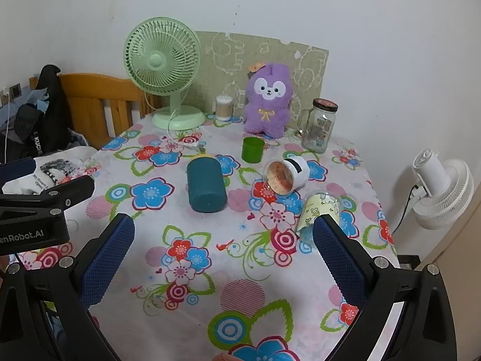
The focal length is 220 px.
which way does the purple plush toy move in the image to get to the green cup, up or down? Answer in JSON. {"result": "down"}
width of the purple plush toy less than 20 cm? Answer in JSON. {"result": true}
